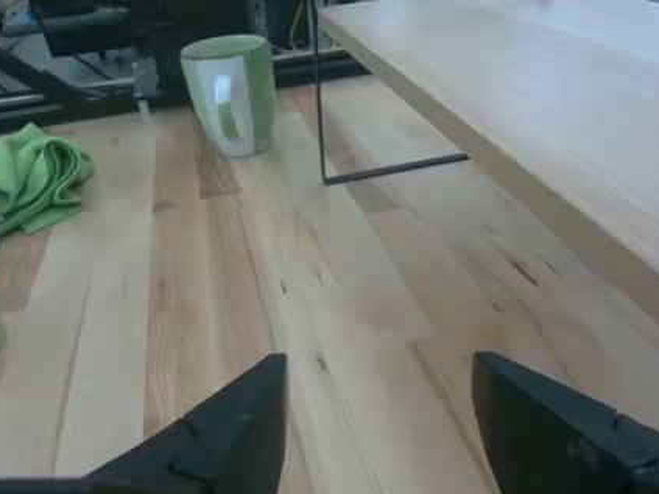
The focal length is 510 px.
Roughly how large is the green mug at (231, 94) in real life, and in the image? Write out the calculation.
Real size ≈ 12.8 cm
Edges: (221, 36), (243, 157)
Size in pixels = √((243 − 221)² + (157 − 36)²) = 123 px
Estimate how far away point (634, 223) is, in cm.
12.8
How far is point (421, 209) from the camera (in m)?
0.429
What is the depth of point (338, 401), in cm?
28.0
